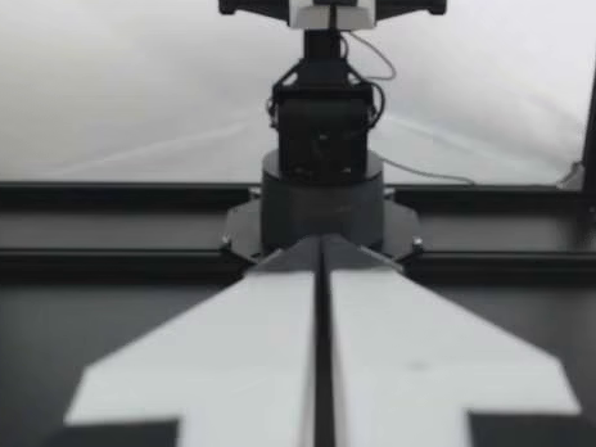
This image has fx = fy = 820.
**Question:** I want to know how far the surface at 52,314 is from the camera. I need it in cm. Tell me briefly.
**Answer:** Along the camera's viewing axis, the surface at 52,314 is 75.6 centimetres out.

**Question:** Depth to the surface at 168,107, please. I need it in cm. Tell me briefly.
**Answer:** From the viewpoint of this photo, the surface at 168,107 is 98.8 centimetres away.

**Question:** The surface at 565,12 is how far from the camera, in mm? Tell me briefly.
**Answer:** From the viewpoint of this photo, the surface at 565,12 is 920 millimetres away.

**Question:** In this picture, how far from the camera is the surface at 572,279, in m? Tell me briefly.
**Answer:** From where the picture was taken, the surface at 572,279 is about 0.788 metres away.

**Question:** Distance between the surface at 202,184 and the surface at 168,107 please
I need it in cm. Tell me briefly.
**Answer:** The surface at 202,184 and the surface at 168,107 are 10.3 centimetres apart.

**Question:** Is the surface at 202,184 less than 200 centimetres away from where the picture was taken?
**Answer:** yes

